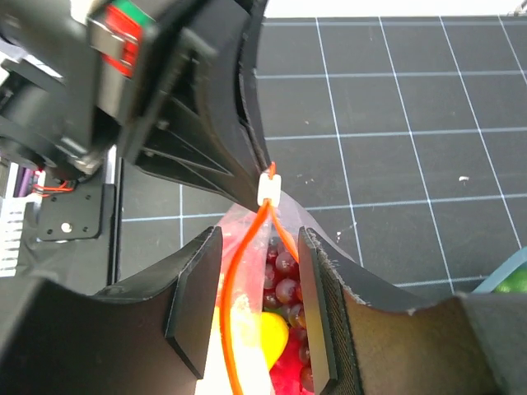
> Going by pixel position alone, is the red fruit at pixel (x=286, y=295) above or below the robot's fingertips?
below
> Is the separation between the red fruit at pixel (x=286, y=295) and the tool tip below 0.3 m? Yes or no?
yes
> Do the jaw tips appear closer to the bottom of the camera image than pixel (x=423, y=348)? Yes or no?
no
